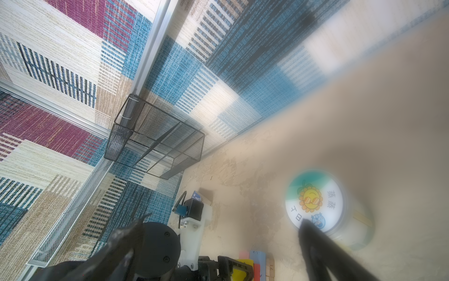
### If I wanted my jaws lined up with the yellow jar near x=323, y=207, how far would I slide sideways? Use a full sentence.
The lateral move that lines the hand up with the yellow jar near x=323, y=207 is 126 millimetres right.

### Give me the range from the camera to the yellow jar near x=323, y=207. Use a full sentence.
Relative to the camera, the yellow jar near x=323, y=207 sits at a depth of 194 millimetres.

